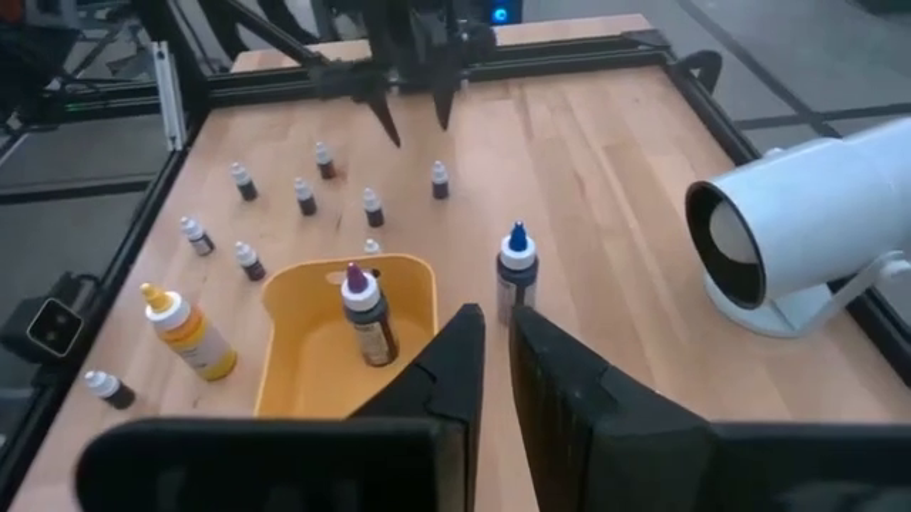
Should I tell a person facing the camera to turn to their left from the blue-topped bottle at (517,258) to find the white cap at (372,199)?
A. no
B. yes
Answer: A
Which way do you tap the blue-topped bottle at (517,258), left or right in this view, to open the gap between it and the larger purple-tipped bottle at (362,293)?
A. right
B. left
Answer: A
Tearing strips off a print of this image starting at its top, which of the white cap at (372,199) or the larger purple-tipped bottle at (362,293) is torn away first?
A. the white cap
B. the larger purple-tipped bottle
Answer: A
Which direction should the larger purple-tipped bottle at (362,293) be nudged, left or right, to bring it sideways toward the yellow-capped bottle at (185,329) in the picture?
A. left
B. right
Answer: A
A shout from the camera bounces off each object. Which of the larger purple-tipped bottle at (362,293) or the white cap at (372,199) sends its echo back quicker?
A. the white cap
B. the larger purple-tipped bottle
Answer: B
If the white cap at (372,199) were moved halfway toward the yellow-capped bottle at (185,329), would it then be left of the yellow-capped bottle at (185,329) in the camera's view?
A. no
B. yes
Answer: A
